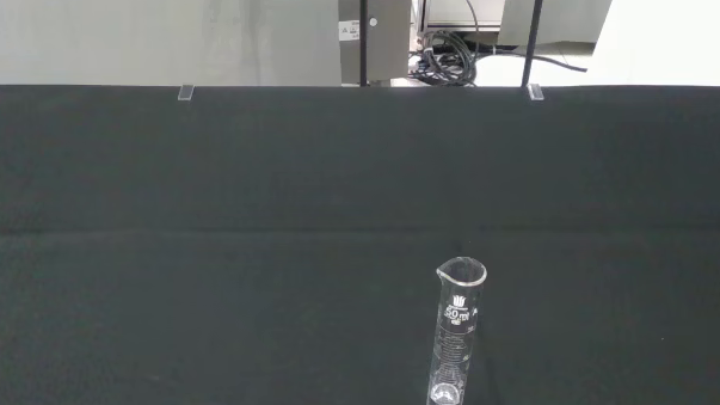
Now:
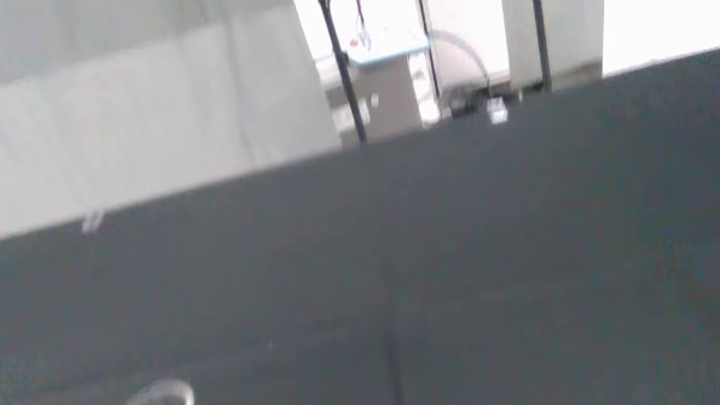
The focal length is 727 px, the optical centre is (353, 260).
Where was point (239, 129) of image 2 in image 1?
[248, 15]
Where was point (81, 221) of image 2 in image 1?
[177, 91]
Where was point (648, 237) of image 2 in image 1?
[641, 222]
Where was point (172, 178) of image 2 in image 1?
[173, 45]
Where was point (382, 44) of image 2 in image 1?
out of view
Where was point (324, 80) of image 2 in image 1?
out of view
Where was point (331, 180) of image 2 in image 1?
[398, 113]
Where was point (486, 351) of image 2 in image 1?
[526, 276]
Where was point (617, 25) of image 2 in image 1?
[616, 27]
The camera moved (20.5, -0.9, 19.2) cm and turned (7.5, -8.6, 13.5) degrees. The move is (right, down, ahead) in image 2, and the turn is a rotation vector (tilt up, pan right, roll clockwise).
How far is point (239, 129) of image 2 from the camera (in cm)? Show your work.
In image 1: (248, 15)
Lens distortion: small
Without the rotation = (248, 15) rotated by (-7.5, 8.6, -13.5) degrees = (318, 136)
Parallax in x = 318 - 239 = 79 px
Pixels from centre = 318 - 353 = -35 px
Depth = (focal length * move right - pixels from centre * move ahead) / parallax = (727 * 20.5 - (-35) * 19.2) / 79 = (14903.5 - (-672)) / 79 = 15575.5 / 79 = 197.2 cm
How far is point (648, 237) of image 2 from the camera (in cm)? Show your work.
In image 1: (641, 222)
Lens distortion: small
Without the rotation = (641, 222) rotated by (-7.5, 8.6, -13.5) degrees = (767, 233)
Parallax in x = 767 - 648 = 119 px
Pixels from centre = 767 - 353 = 414 px
Depth = (focal length * move right - pixels from centre * move ahead) / parallax = (727 * 20.5 - 414 * 19.2) / 119 = (14903.5 - 7948.8) / 119 = 6954.7 / 119 = 58.4 cm
